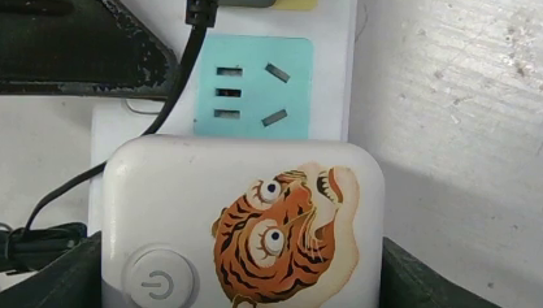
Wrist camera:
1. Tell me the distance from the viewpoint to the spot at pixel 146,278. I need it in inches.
~4.2 inches
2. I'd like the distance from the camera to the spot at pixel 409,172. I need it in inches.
~7.4 inches
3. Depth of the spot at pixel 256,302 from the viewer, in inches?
~4.3 inches
